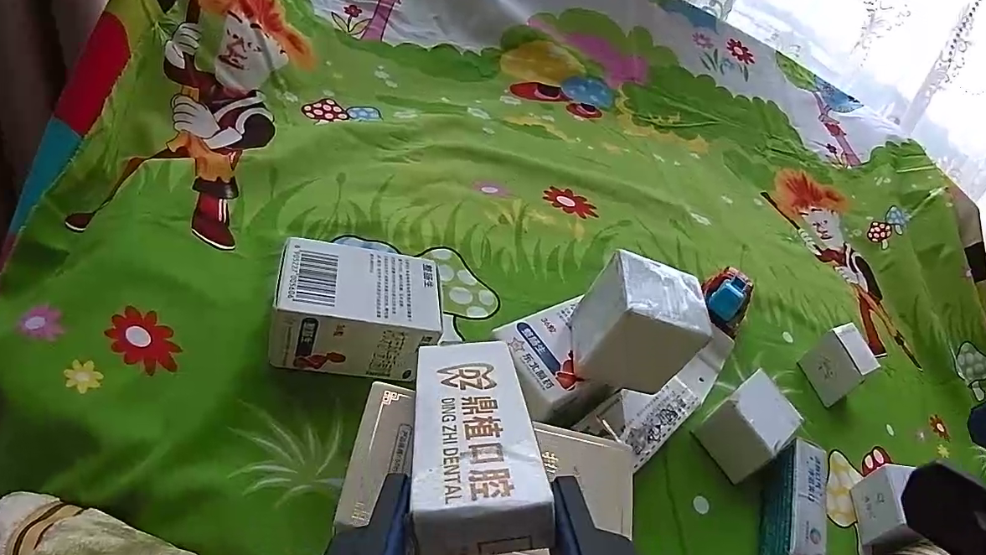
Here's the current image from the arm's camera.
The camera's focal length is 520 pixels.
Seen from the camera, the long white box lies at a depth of five inches.
